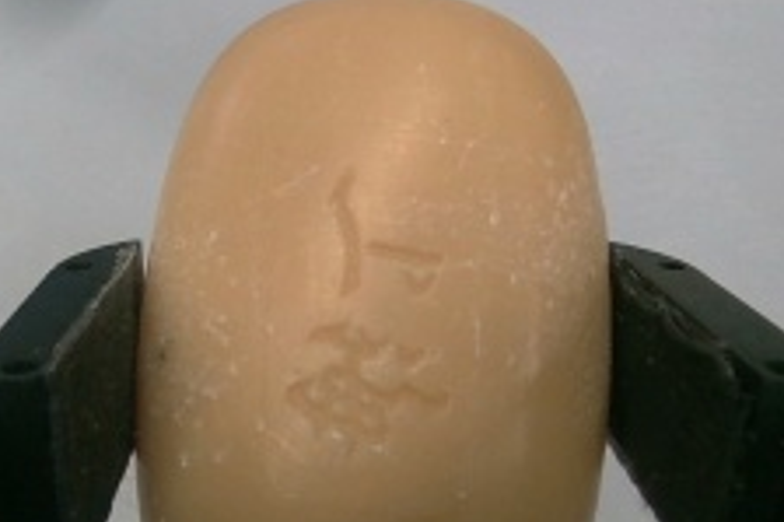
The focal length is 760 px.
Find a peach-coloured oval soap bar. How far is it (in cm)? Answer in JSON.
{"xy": [372, 355], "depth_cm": 7.9}
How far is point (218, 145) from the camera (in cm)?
9.0
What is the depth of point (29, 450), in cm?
7.3
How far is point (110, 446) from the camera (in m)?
0.087
